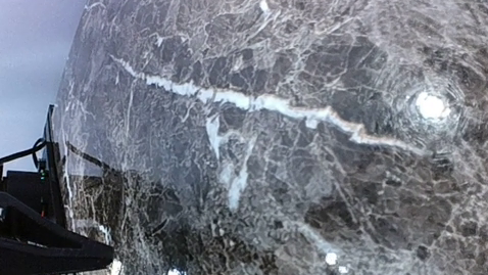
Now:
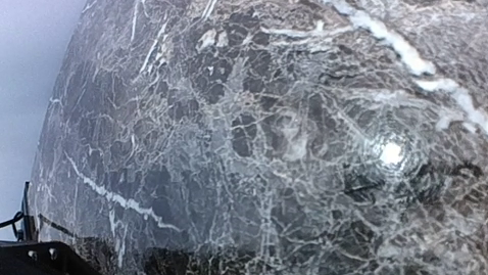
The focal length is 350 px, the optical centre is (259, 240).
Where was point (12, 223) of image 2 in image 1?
[32, 152]
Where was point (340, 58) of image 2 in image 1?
out of view
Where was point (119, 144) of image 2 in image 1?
[229, 17]
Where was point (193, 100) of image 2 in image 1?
out of view
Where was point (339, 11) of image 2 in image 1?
out of view
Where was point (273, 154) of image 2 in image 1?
out of view
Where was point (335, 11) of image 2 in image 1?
out of view
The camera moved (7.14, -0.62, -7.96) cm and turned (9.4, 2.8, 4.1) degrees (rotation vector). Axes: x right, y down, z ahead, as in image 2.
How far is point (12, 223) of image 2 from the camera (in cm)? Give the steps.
Same point in image 1: (32, 152)
Lens distortion: too large to triangulate
Estimated depth ≈ 53.4 cm
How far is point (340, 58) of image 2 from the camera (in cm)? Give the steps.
Same point in image 1: out of view, so can't triangulate
Estimated depth ≈ 10.3 cm
